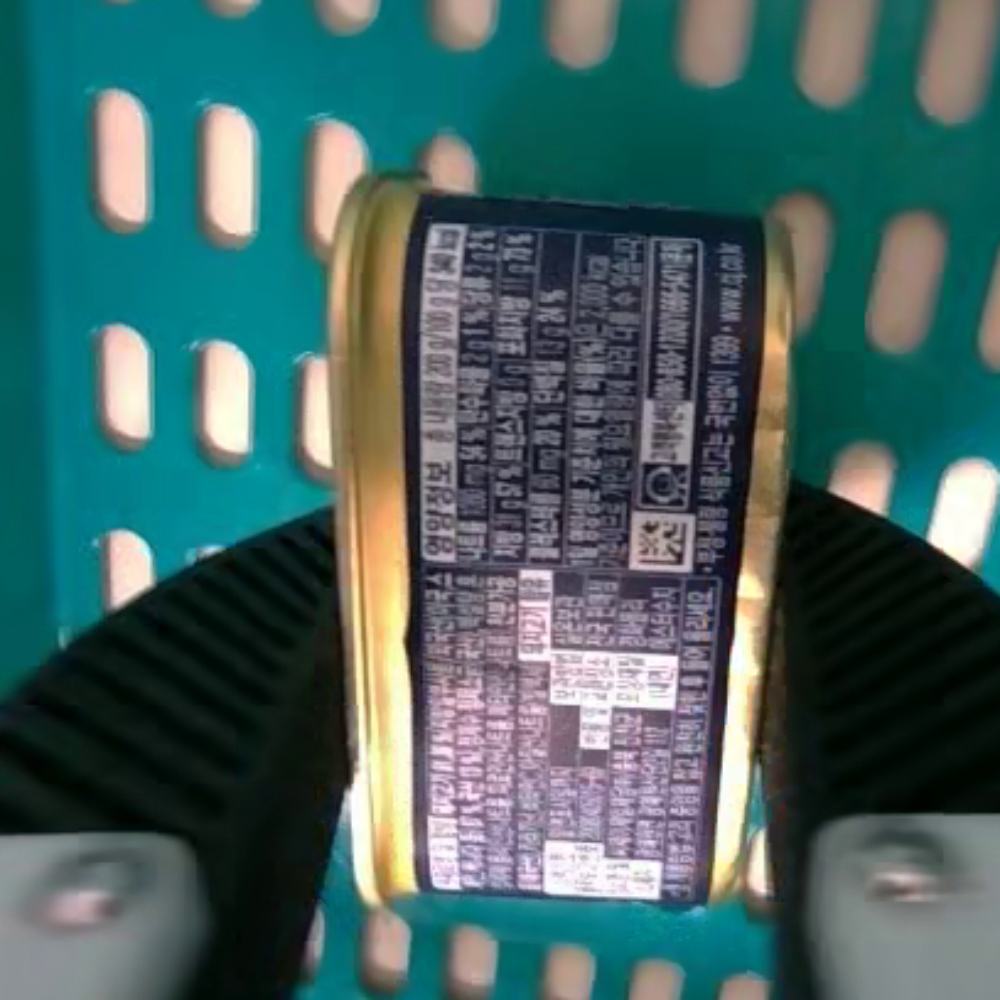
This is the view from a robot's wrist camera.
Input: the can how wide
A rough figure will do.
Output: 5 cm
